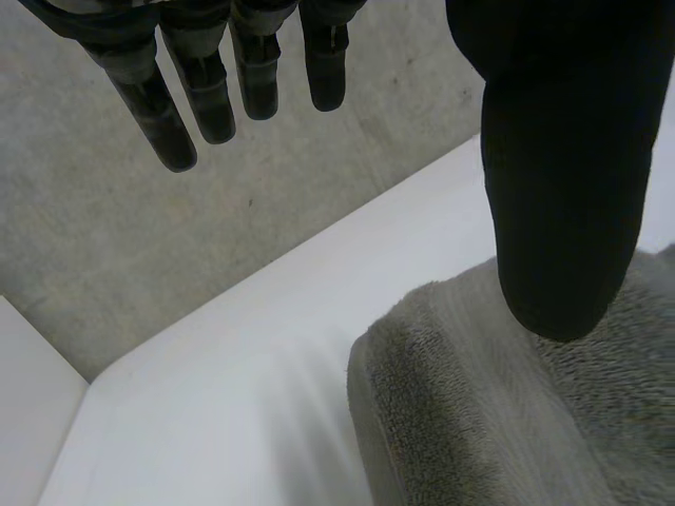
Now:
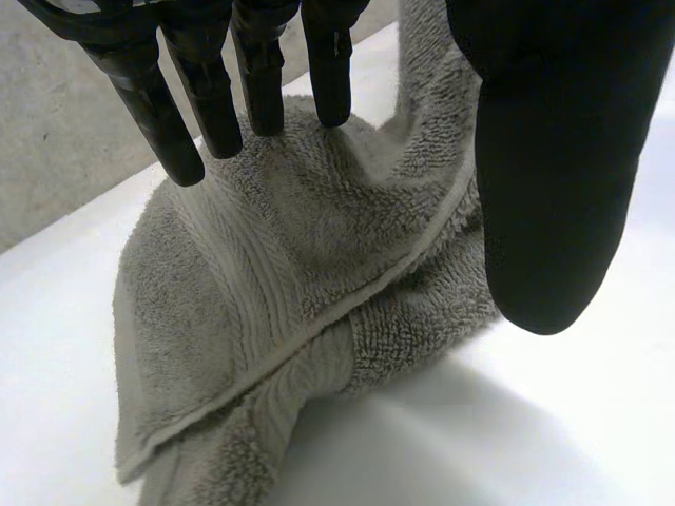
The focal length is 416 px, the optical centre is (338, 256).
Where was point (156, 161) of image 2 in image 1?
[336, 221]
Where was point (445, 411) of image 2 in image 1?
out of view
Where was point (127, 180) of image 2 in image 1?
[309, 240]
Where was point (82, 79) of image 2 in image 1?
[283, 153]
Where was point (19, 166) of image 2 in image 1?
[228, 228]
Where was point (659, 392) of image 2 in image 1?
out of view
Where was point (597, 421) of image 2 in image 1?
out of view
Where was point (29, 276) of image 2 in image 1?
[234, 329]
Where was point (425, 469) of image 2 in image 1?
out of view
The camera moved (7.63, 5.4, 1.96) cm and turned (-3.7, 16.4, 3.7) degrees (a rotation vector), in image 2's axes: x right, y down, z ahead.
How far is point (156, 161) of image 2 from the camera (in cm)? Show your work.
In image 1: (336, 221)
Lens distortion: small
With the camera's turn undone = (336, 221) rotated by (3.7, -16.4, -3.7) degrees = (210, 196)
Disparity in x = 210 − 156 = 54 px
Pixels from centre = 210 − 338 = -128 px
Depth = (focal length × move right − pixels from centre × move ahead) / disparity = (416 × 7.63 − (-128) × 1.96) / 54 = (3174.08 − (-250.88)) / 54 = 3424.96 / 54 = 63.4 cm
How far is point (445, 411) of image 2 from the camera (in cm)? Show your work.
In image 1: out of view, so can't triangulate
Depth ≈ 24.9 cm
